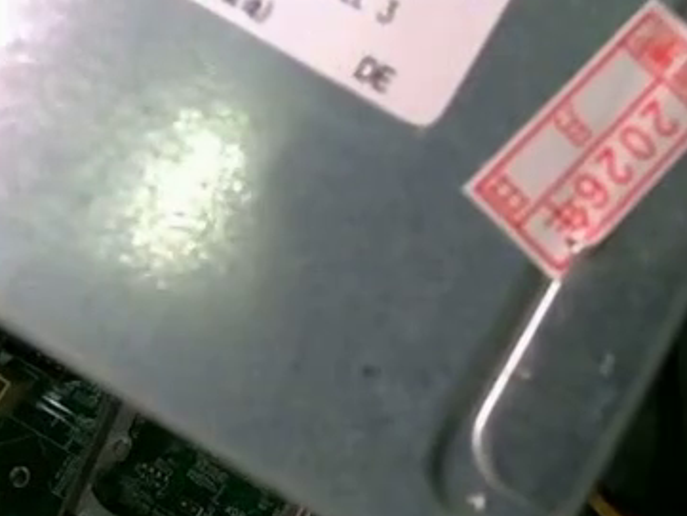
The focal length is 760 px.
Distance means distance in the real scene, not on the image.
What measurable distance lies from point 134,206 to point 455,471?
0.068 feet

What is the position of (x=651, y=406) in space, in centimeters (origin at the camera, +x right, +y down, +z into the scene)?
(7.9, 3.8, 18.8)

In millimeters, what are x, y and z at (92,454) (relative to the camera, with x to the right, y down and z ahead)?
(-58, 45, 180)

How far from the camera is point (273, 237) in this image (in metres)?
0.038

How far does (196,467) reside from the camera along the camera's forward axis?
179 mm

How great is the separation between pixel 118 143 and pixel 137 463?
155 millimetres

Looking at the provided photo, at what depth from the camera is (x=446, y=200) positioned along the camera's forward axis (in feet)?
0.126

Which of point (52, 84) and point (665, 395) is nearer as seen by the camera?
point (52, 84)

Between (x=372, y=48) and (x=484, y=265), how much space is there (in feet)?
0.042

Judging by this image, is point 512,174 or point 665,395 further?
point 665,395

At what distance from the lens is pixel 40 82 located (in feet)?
0.130

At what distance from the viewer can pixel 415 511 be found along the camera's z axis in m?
0.037

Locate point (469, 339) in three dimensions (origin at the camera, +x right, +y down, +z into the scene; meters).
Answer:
(0.006, 0.004, 0.038)

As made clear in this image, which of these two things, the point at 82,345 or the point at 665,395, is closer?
the point at 82,345

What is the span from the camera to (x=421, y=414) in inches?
1.47

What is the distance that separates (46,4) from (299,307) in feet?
0.067

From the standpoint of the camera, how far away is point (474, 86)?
3.9 centimetres

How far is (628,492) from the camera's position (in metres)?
0.187

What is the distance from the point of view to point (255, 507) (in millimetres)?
178
